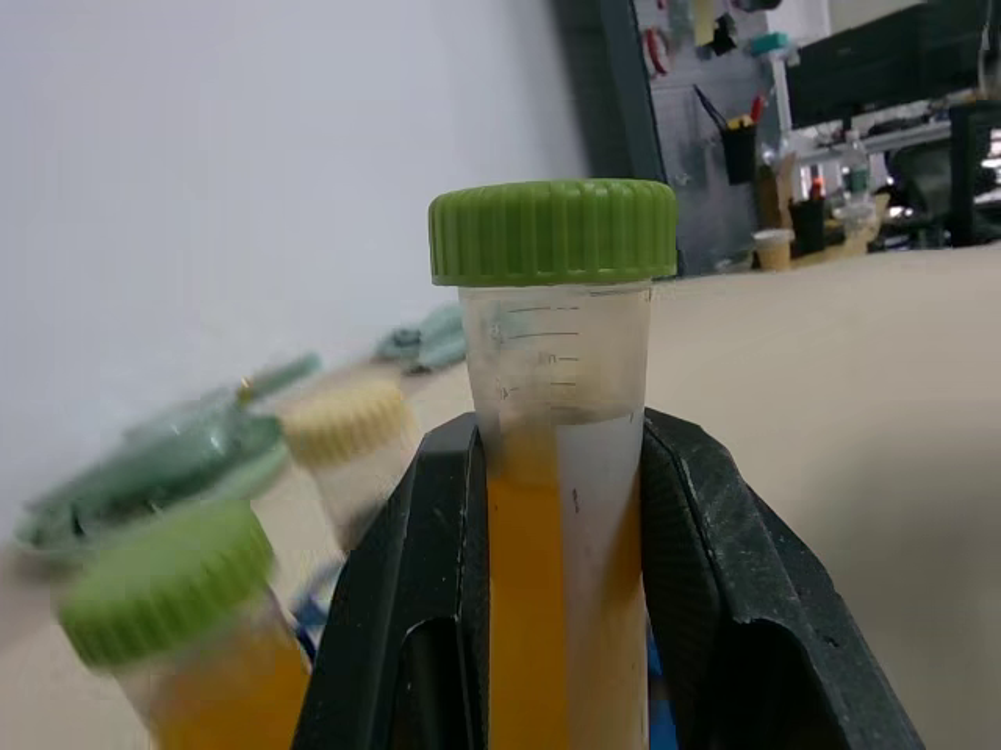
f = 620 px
Input: Tell me the width of the green cap at pixel (552, 232) in the real world.
Output: 12 mm
Input: real length of the green cap at pixel (552, 232)?
(A) 31 mm
(B) 15 mm
(C) 7 mm
(D) 3 mm
Output: A
